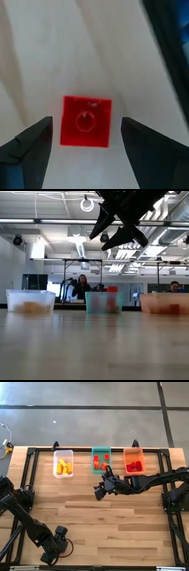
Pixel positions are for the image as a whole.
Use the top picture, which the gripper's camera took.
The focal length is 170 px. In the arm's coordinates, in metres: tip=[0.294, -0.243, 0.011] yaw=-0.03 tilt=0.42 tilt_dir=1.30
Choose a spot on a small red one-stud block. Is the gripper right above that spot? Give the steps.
Small red one-stud block: at (85, 121)
Where the gripper would land: (89, 125)
Offset right in the image ~ -0.003 m
Offset up in the image ~ 0.003 m
Image right, in the arm's axes = (cos(yaw), sin(yaw)) = (cos(-0.03), sin(-0.03)) = (1.000, -0.030)
Image up, in the arm's axes = (-sin(yaw), cos(yaw)) = (0.030, 1.000)
Move = offset right * image right + offset up * image up = -0.003 * (1.000, -0.030) + 0.003 * (0.030, 1.000) = (-0.003, 0.003) m
Target = tip + move = (0.294, -0.243) + (-0.003, 0.003) = (0.291, -0.240) m
Distance to move = sqrt((-0.003)**2 + 0.003**2) = 0.004 m
Lined up (within 0.02 m)? 0.004 < 0.02, so yes
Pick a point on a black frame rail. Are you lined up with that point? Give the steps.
Black frame rail: at (173, 62)
Where the gripper would land: (89, 125)
Offset right in the image ~ 0.077 m
Offset up in the image ~ 0.049 m
Image right, in the arm's axes = (cos(yaw), sin(yaw)) = (cos(-0.03), sin(-0.03)) = (1.000, -0.030)
Image up, in the arm's axes = (-sin(yaw), cos(yaw)) = (0.030, 1.000)
Move = offset right * image right + offset up * image up = 0.077 * (1.000, -0.030) + 0.049 * (0.030, 1.000) = (0.078, 0.047) m
Target = tip + move = (0.294, -0.243) + (0.078, 0.047) = (0.372, -0.196) m
Distance to move = sqrt(0.078**2 + 0.047**2) = 0.091 m
Lined up (within 0.02 m)? 0.091 >= 0.02, so no
